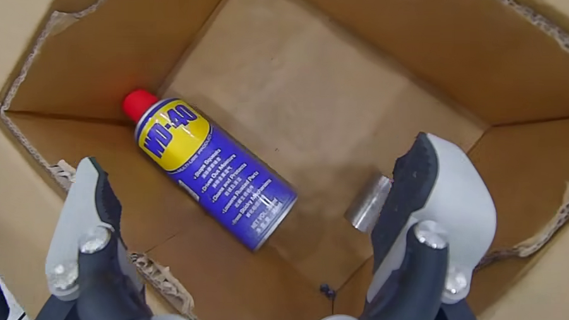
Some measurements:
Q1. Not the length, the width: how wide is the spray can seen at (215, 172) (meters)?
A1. 0.062 m.

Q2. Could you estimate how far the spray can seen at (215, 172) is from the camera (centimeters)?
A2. 25.7 cm.

